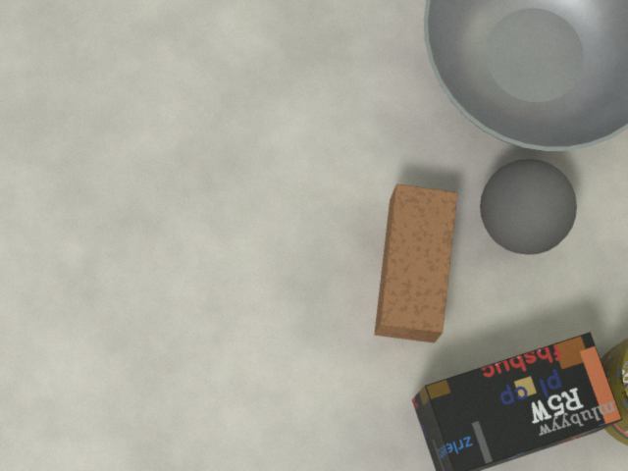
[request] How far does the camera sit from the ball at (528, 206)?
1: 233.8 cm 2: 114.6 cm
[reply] 2
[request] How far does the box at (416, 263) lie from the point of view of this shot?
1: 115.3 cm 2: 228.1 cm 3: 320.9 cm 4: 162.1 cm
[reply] 1
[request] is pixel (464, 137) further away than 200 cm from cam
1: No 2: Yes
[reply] 1
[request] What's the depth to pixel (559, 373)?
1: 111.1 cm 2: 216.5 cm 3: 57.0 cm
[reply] 1
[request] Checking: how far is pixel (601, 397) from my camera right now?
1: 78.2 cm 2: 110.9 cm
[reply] 2
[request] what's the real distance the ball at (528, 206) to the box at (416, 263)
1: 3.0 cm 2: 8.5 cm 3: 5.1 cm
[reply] 2
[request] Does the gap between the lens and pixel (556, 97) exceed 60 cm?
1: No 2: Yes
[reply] 2
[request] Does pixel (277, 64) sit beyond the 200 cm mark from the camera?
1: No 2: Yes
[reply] 1
